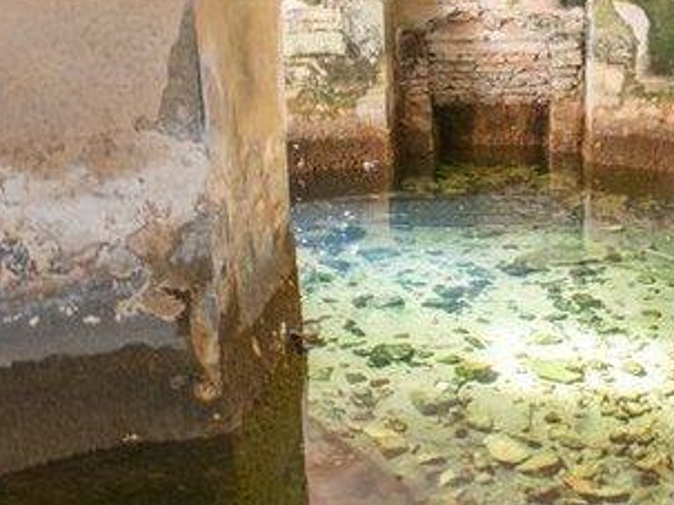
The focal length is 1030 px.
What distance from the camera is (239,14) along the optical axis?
13.5 ft

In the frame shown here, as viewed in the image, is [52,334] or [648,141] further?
[648,141]

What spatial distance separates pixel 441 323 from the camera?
520cm

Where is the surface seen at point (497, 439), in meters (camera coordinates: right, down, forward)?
(0.62, 0.71, 3.89)

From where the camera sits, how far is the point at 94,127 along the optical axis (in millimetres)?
3565

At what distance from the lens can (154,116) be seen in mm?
3546

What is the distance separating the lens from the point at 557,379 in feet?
14.5

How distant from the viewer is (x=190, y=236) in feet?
12.0

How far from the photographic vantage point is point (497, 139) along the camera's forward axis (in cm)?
998

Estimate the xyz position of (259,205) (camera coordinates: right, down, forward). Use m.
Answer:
(-0.31, -0.20, 4.48)

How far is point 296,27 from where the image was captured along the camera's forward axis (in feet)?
28.9

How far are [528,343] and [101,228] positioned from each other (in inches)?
84.2

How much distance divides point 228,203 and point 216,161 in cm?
23

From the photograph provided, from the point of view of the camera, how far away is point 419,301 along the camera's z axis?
558 cm

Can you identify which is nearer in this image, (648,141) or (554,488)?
(554,488)

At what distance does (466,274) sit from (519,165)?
146 inches

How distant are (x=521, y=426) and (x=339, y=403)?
0.80 meters

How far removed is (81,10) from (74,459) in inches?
60.9

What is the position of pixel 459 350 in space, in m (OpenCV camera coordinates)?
(0.59, 0.46, 4.82)

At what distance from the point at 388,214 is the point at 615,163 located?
256cm
